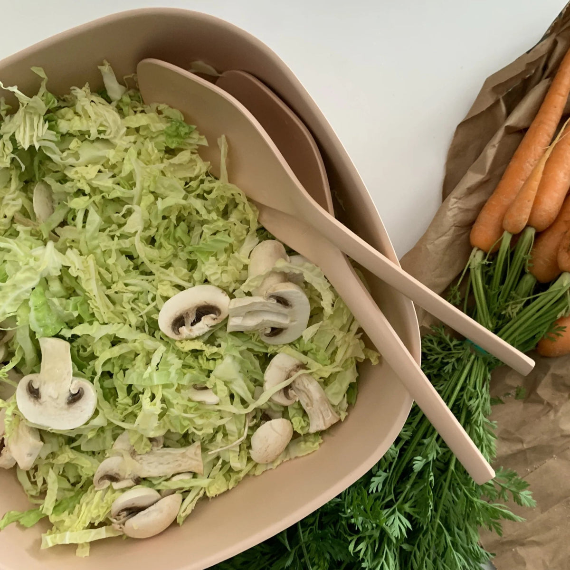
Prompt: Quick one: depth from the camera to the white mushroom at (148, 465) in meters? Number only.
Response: 0.388

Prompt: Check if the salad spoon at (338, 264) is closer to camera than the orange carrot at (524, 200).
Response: yes

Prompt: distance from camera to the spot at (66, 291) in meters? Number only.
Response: 0.386

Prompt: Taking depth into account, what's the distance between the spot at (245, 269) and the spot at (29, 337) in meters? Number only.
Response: 0.135

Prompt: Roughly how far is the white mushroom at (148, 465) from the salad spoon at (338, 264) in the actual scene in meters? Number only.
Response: 0.166

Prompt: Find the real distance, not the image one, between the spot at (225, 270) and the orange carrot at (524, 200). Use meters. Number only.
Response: 0.213

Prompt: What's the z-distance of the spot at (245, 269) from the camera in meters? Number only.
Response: 0.407

